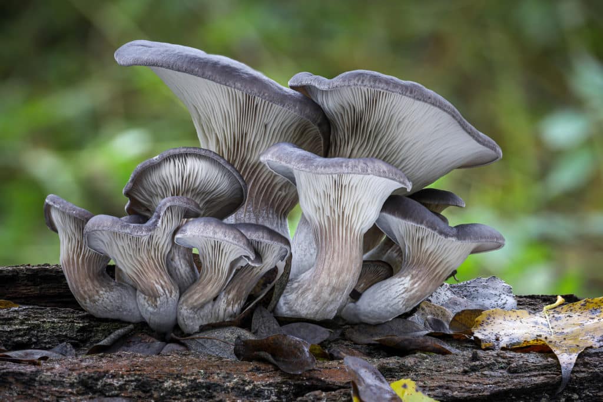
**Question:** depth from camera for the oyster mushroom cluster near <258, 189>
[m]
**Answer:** ~0.322 meters

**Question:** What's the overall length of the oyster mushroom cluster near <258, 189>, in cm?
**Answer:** ~16.5 centimeters

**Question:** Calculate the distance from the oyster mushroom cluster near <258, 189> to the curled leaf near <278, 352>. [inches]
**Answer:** ~2.9 inches

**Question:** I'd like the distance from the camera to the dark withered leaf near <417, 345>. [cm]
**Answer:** ~29.6 centimeters

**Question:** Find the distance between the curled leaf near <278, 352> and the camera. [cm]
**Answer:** ~27.3 centimeters

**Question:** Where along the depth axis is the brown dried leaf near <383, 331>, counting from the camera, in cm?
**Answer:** ~31.1 centimeters

